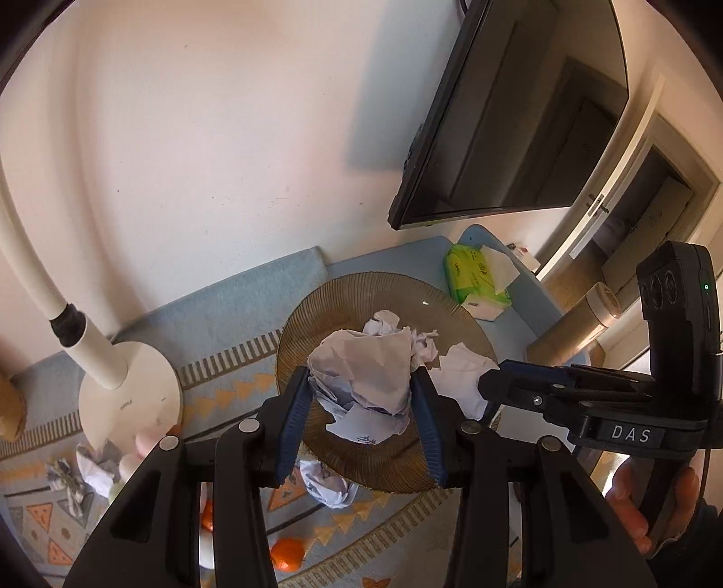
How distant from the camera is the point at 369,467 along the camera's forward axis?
0.250m

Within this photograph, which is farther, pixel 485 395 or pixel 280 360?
pixel 280 360

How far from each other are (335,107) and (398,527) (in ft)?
1.502

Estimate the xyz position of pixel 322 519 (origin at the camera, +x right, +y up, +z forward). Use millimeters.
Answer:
(-38, -228, 226)

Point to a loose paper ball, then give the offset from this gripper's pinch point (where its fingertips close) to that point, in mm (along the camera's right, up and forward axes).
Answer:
(326, 484), offset (-29, -130, 83)

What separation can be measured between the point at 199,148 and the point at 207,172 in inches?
1.08

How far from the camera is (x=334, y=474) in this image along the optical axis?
224 mm

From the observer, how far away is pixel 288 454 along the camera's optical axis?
7.2cm

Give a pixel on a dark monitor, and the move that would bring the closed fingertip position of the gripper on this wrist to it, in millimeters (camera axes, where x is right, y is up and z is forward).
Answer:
(520, 113), offset (195, 263, 103)

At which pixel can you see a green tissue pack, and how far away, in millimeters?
(475,276), 444 millimeters

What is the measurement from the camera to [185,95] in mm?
143

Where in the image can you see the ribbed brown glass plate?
(316, 317)

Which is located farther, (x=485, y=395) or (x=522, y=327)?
(x=522, y=327)

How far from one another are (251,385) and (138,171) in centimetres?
26.0

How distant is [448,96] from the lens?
178 mm

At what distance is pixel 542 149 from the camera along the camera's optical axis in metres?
0.331

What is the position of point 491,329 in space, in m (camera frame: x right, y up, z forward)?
(0.240, -0.047, 0.461)

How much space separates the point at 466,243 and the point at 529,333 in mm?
238

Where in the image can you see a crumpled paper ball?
(366,362)

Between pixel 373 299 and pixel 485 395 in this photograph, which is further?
pixel 373 299

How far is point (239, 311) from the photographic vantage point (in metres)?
0.349

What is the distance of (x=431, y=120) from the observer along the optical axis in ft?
0.663
